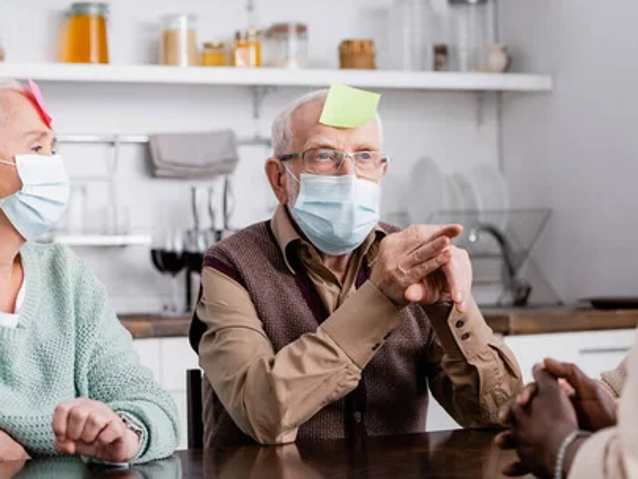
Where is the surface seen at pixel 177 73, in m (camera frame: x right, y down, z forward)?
(-0.44, -0.51, 3.91)

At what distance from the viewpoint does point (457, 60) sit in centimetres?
448

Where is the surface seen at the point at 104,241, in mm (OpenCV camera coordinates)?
(-660, 7, 3877)

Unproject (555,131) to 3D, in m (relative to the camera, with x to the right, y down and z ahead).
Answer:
(0.81, -0.37, 4.40)

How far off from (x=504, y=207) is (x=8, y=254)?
2606mm

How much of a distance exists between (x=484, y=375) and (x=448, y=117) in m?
2.54

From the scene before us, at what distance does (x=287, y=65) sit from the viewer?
4134mm

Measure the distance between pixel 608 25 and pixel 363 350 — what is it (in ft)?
7.97

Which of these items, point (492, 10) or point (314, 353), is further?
point (492, 10)

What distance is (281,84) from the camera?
159 inches

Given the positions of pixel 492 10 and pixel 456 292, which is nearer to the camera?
pixel 456 292

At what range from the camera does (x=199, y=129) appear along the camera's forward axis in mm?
4203

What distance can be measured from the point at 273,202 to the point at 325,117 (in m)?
2.03

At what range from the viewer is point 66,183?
220 centimetres

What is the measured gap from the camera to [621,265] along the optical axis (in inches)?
160

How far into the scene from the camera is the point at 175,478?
1.63 metres

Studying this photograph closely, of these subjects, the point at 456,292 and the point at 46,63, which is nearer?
the point at 456,292

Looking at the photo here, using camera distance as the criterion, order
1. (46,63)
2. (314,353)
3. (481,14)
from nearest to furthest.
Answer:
(314,353)
(46,63)
(481,14)

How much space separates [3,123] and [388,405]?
2.71 feet

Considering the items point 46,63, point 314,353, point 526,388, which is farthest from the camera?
point 46,63

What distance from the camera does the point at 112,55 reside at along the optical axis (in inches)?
162

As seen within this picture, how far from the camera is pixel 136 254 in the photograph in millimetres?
4087

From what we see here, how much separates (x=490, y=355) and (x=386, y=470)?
0.58 metres
